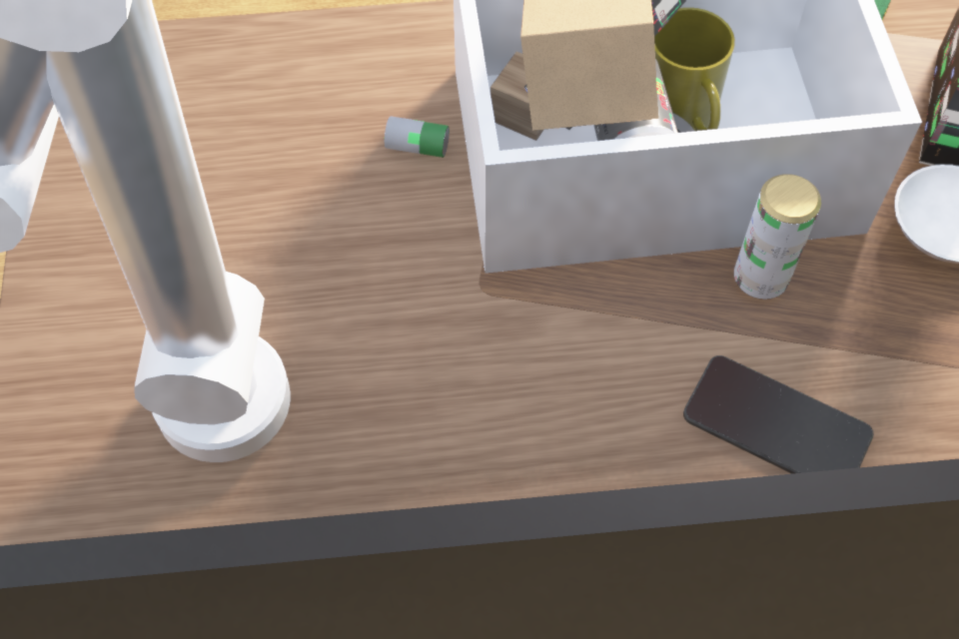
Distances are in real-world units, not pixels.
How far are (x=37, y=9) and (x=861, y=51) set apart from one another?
780 mm

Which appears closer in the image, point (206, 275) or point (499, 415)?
point (206, 275)

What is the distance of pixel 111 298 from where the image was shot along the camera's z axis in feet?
3.765

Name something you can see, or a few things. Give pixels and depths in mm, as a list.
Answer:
- battery [417, 137]: 1208 mm
- can [776, 236]: 1051 mm

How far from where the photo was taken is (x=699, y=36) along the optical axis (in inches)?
48.01

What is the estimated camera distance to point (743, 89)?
4.176 feet

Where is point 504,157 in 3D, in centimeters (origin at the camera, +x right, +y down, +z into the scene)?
(2.2, -13.8, 101.7)

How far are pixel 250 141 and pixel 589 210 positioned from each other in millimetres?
381

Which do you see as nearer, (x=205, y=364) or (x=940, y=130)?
(x=205, y=364)

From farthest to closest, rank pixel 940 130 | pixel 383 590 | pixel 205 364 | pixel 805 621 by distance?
pixel 940 130
pixel 205 364
pixel 805 621
pixel 383 590

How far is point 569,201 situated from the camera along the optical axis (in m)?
1.074

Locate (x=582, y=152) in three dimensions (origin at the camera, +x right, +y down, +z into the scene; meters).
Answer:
(0.088, -0.142, 1.020)

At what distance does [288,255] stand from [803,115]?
0.554m

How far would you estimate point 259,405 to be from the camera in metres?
1.050

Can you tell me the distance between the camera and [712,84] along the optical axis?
1.160 m

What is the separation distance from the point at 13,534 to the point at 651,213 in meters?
0.631

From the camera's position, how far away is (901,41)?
131.1 cm

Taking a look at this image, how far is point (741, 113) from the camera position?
4.122 ft
